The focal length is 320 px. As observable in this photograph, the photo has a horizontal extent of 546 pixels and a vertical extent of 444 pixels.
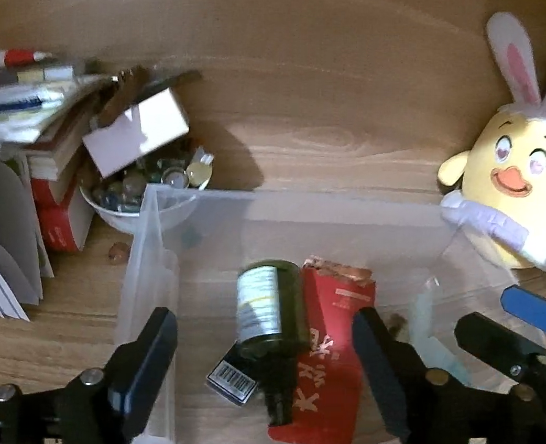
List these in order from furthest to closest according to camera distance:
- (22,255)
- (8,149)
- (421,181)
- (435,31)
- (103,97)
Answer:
(421,181) > (435,31) > (103,97) > (22,255) > (8,149)

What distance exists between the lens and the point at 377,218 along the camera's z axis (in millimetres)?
229

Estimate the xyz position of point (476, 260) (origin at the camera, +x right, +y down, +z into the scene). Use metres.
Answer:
(0.171, 0.031, 0.231)

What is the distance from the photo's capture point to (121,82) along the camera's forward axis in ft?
0.663

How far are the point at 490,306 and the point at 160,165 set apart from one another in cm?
27.9

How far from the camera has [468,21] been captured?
23.7 centimetres

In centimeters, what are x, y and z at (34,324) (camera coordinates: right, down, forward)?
(-17.3, 7.4, 17.9)

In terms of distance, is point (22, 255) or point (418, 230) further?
point (418, 230)

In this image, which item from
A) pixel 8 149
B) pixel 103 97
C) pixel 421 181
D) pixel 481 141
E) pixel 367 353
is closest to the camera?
pixel 367 353

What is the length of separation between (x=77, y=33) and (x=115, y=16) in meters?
0.036

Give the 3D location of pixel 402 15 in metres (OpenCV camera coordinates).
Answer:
(0.119, -0.189, 0.234)

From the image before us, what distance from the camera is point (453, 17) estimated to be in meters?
0.235

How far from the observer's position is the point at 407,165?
13.97 inches

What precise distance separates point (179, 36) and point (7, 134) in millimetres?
161

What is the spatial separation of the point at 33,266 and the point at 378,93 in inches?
13.19

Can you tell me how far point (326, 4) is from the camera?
0.224 meters

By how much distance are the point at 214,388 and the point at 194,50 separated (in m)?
0.252

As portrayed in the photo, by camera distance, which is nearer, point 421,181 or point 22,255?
point 22,255

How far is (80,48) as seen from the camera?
0.678 ft

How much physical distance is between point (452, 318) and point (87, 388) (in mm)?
275

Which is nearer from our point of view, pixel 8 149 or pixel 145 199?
pixel 8 149

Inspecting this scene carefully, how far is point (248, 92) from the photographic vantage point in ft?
0.888

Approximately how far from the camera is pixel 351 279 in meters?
0.222
